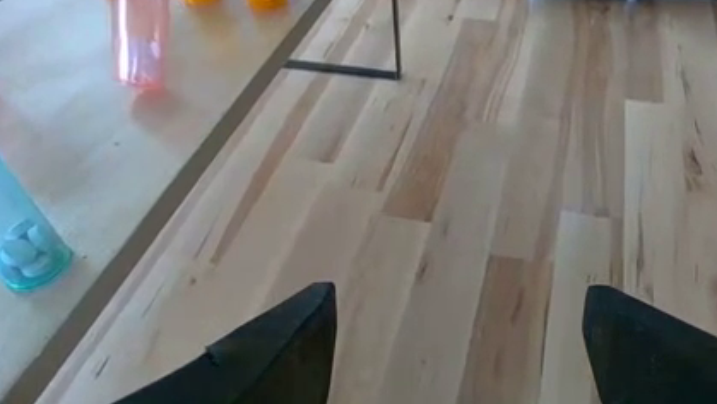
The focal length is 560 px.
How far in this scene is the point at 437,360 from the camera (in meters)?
0.324

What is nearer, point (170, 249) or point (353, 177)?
point (170, 249)

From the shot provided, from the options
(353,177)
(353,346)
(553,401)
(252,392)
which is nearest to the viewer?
(252,392)

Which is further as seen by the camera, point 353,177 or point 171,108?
point 353,177

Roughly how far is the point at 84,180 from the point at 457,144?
28.8 cm

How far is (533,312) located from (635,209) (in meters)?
0.118

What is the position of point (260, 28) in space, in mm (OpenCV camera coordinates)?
(-52, -95, 313)

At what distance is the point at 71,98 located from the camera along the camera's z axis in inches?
11.18

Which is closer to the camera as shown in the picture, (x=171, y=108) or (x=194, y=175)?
(x=194, y=175)

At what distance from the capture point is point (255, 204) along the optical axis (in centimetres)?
43.2

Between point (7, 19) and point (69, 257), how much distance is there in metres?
0.213

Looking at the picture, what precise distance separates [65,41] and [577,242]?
13.11 inches

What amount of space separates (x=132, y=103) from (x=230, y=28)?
0.241ft

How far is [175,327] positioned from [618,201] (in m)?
0.317

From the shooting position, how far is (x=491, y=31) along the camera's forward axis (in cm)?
56.1

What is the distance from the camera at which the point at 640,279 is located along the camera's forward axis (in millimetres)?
340

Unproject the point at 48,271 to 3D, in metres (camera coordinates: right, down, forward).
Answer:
(-0.106, 0.024, 0.202)

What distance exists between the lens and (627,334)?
0.277 ft

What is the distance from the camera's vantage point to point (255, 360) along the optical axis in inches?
2.87

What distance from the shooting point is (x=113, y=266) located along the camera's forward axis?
208mm

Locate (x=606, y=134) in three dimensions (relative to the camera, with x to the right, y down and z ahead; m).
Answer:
(0.204, -0.056, 0.436)

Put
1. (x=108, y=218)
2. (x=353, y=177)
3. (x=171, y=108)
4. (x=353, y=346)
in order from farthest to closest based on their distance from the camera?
1. (x=353, y=177)
2. (x=353, y=346)
3. (x=171, y=108)
4. (x=108, y=218)

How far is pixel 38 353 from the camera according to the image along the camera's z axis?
0.185 metres
